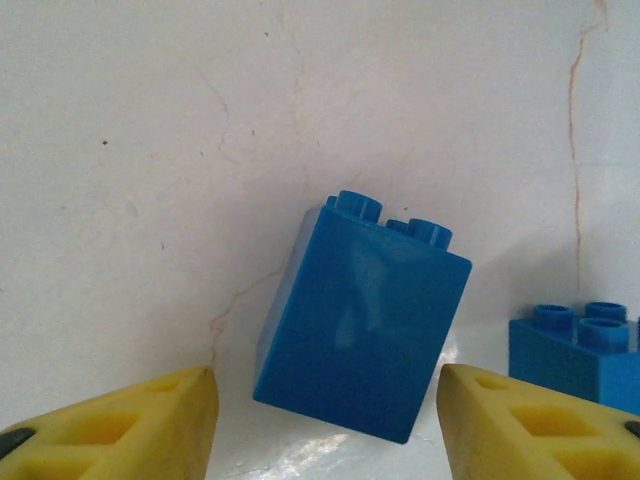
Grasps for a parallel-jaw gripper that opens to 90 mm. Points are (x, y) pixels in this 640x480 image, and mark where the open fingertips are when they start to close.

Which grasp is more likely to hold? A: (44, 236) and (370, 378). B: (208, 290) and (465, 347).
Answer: B

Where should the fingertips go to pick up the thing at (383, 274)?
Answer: [[238, 264], [452, 334]]

